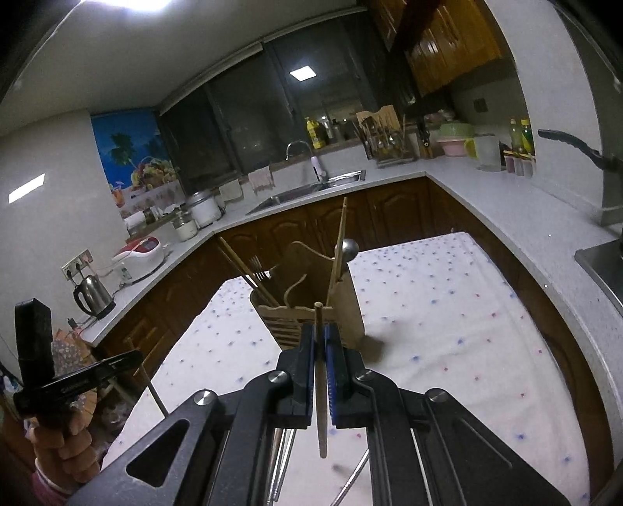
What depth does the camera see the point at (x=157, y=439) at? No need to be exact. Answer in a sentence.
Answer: Looking through the camera, the point at (x=157, y=439) is about 0.04m away.
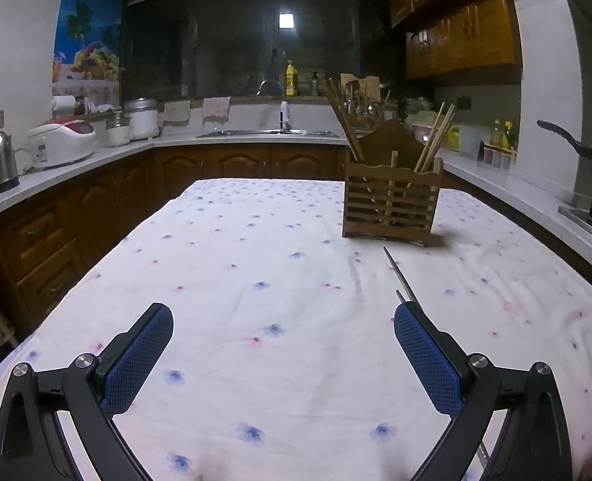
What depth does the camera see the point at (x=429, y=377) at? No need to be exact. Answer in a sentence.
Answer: Looking through the camera, the point at (x=429, y=377) is about 0.08m away.
